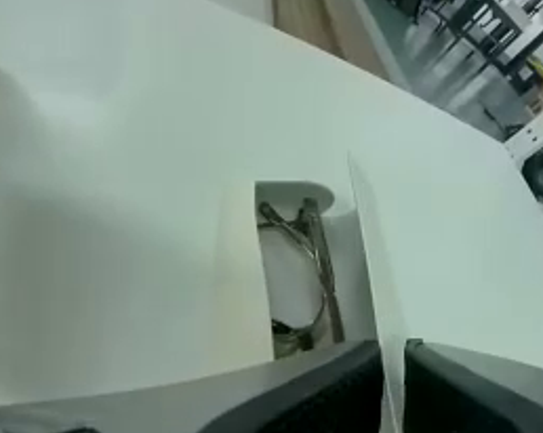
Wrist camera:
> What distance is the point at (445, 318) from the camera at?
0.6 ft
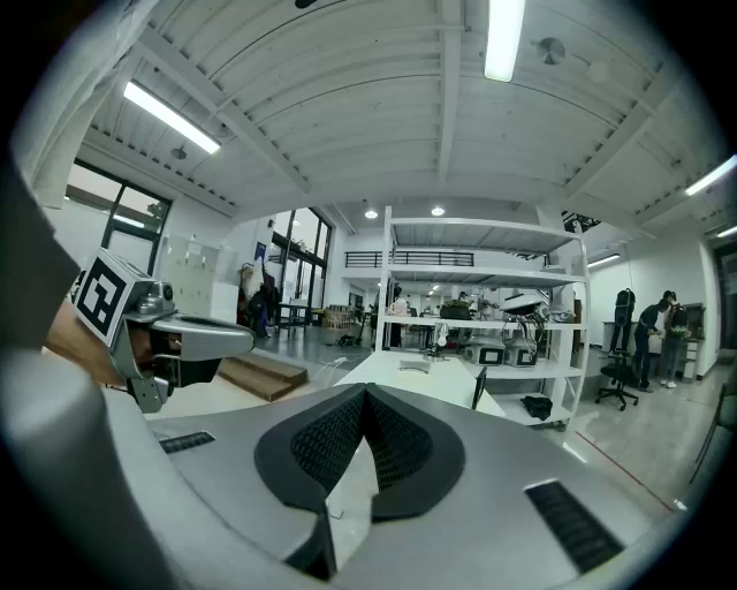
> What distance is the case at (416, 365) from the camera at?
2.7 ft
